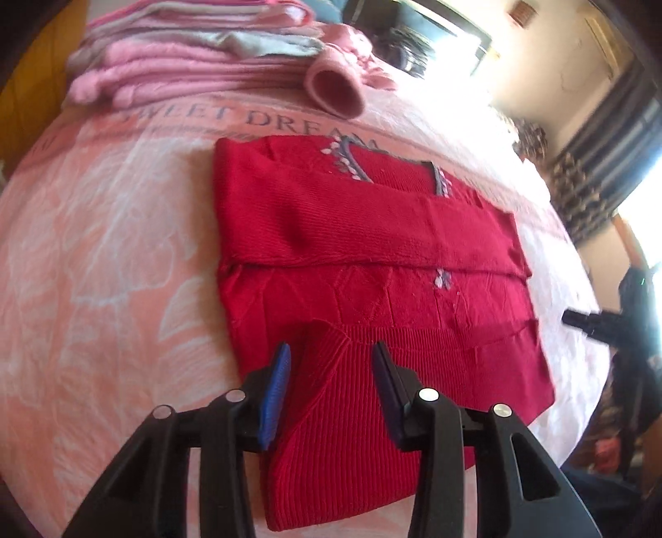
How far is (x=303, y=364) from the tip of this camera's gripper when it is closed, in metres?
0.043

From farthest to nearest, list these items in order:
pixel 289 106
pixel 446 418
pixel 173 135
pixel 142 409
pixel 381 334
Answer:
pixel 289 106, pixel 173 135, pixel 381 334, pixel 142 409, pixel 446 418

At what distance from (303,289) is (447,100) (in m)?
1.124

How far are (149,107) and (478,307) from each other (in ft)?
1.752

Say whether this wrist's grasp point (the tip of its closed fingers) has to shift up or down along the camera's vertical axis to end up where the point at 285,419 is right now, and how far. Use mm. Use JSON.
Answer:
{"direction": "down", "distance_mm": 54}

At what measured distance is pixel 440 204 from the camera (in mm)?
312

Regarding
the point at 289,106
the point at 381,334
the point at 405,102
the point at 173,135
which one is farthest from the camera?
the point at 405,102

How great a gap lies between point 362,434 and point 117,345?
18.6cm

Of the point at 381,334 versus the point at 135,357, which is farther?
the point at 381,334

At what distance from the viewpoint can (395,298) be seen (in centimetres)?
22.4

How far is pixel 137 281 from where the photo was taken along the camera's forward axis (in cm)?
15.4

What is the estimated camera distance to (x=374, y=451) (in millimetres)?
150

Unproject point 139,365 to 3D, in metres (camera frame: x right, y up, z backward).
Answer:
(-0.131, -0.058, -0.131)

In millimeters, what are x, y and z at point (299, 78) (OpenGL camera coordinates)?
(-57, 375, -357)

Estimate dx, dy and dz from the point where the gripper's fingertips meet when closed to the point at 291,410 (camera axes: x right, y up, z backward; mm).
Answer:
(-25, -49, -17)

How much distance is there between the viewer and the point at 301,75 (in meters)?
0.351

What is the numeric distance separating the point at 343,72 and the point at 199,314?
377 millimetres

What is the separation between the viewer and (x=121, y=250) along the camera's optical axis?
158 mm

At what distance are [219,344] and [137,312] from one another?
6.8 centimetres

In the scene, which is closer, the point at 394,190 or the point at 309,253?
the point at 309,253

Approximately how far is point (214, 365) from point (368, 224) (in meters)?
0.186

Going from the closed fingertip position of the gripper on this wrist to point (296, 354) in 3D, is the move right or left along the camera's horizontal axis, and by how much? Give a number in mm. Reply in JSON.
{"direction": "left", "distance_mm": 24}

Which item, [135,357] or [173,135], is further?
[173,135]

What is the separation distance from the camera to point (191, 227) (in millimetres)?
190

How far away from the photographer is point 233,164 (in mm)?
211

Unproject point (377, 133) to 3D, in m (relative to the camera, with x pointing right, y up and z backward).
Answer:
(0.081, 0.253, -0.377)

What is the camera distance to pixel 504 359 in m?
0.244
